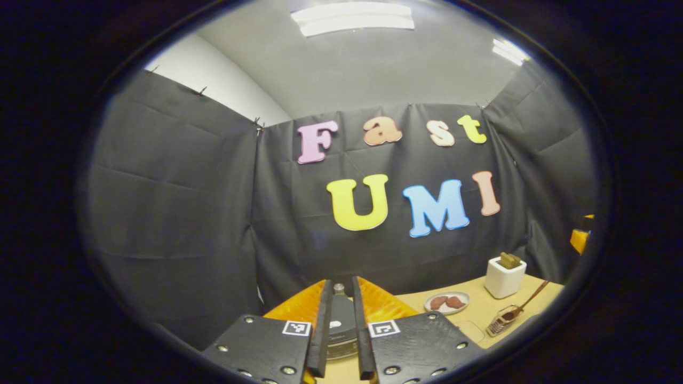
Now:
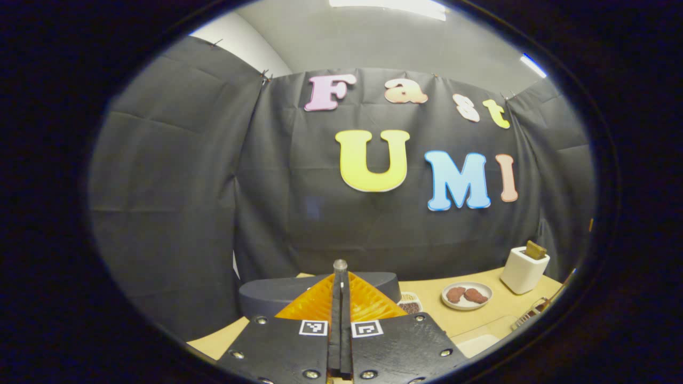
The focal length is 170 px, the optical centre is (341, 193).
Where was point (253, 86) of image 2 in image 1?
[249, 137]
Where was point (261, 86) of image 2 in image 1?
[257, 136]
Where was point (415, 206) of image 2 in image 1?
[399, 235]
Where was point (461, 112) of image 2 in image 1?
[435, 140]
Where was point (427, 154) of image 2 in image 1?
[405, 191]
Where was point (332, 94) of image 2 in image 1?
[319, 144]
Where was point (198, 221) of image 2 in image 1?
[226, 263]
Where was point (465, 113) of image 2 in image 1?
[439, 140]
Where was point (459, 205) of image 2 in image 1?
[438, 229]
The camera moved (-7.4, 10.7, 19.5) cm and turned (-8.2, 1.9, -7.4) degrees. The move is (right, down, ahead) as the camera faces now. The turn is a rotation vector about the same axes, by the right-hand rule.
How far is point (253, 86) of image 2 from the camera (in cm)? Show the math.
Same point in image 1: (249, 137)
Lens distortion: too large to triangulate
Estimated depth ≈ 83.2 cm
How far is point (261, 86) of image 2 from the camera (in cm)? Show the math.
Same point in image 1: (257, 136)
Lens distortion: too large to triangulate
Estimated depth ≈ 90.2 cm
